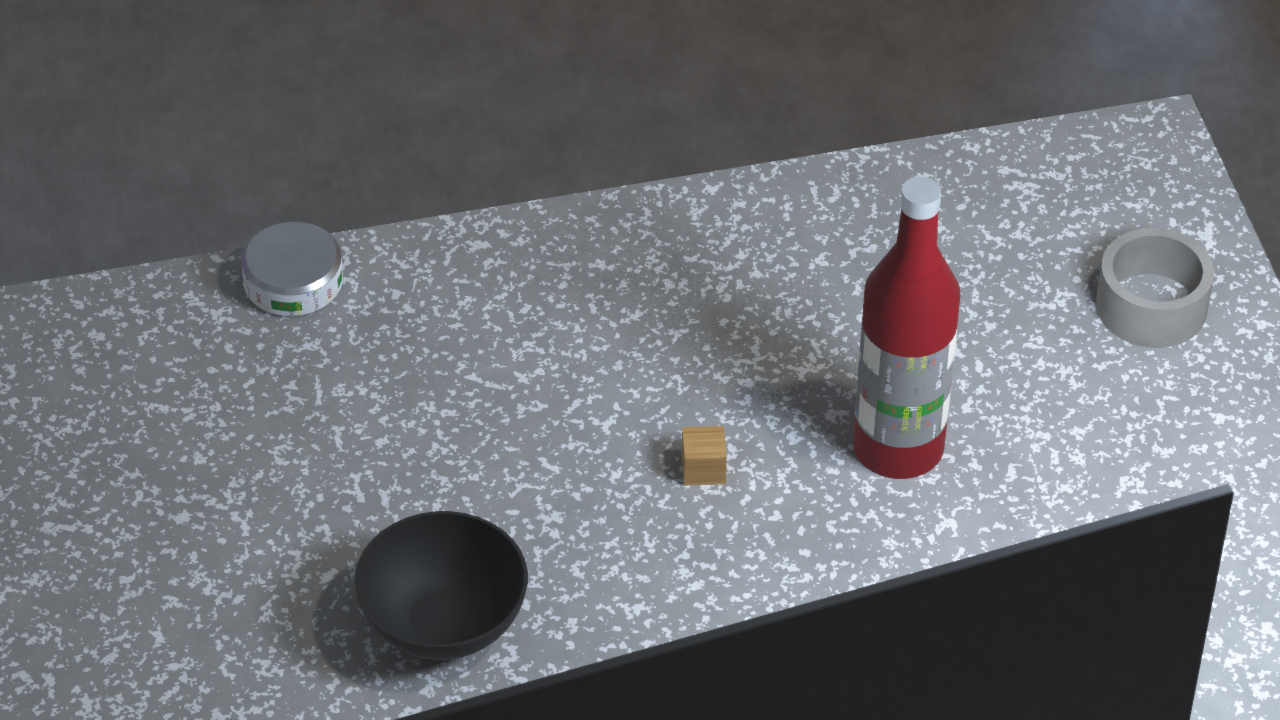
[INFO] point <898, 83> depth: 4.56 m.
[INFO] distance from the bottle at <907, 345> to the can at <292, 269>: 0.56 m.
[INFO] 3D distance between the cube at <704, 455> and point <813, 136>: 1.42 m.
